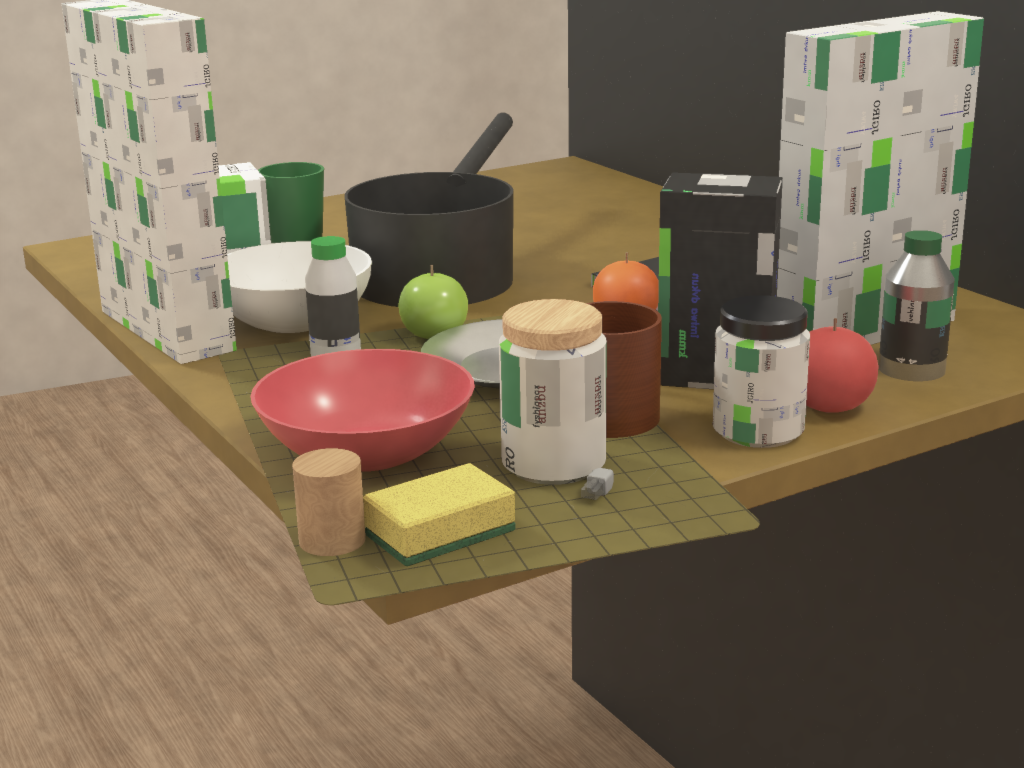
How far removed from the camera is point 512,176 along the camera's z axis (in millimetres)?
1914

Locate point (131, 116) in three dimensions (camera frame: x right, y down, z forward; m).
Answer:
(-0.326, -0.230, 1.256)

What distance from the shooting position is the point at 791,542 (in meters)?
1.779

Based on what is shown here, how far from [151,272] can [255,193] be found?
6.64 inches

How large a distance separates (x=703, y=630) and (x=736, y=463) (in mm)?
942

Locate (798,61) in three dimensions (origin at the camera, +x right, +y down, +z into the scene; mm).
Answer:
(236, -266, 1207)

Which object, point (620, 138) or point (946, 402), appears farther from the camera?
point (620, 138)

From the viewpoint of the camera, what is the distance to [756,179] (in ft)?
3.933

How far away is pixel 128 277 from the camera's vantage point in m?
1.357

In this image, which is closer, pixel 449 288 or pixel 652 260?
pixel 449 288

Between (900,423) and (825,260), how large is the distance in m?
0.170

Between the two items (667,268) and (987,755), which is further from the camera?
(987,755)

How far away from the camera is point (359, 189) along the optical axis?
150.7 centimetres

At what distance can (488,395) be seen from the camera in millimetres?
1220

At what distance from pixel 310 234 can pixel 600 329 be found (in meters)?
0.550

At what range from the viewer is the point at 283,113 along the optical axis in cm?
355.1

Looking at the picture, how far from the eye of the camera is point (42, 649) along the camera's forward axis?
2.460 metres
